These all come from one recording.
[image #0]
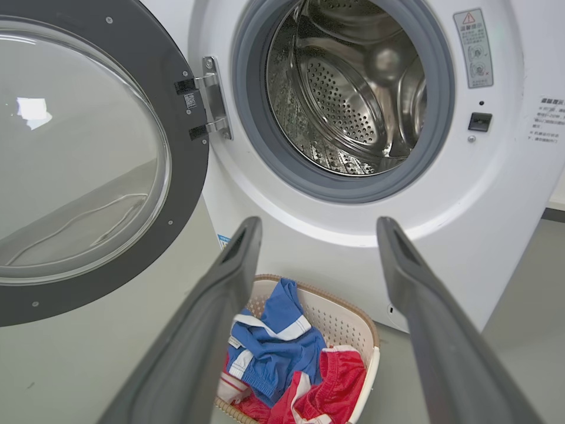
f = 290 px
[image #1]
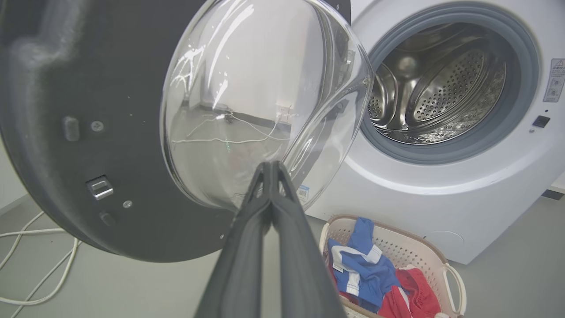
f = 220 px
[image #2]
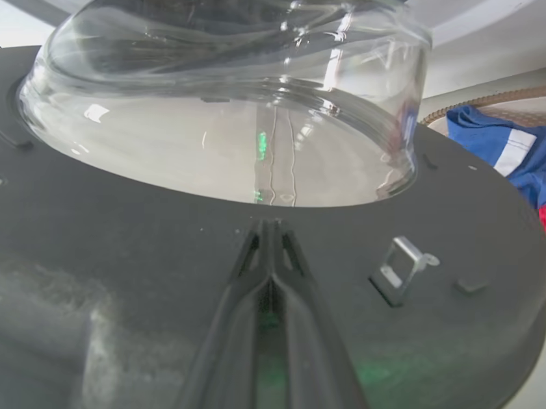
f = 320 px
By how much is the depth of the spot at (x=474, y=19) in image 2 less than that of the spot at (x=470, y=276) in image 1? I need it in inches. 12.1
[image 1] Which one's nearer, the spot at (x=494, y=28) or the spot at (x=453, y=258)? spot at (x=494, y=28)
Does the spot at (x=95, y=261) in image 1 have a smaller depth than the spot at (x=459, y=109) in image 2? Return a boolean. False
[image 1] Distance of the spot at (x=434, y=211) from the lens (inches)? 22.6
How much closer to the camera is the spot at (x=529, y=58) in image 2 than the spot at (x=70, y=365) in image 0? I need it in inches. 11.1
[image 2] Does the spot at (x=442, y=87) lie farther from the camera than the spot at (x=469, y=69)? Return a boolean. True
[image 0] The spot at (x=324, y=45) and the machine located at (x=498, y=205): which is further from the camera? spot at (x=324, y=45)
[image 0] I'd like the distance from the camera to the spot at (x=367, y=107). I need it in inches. 29.7
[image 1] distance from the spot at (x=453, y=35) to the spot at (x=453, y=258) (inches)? 27.3
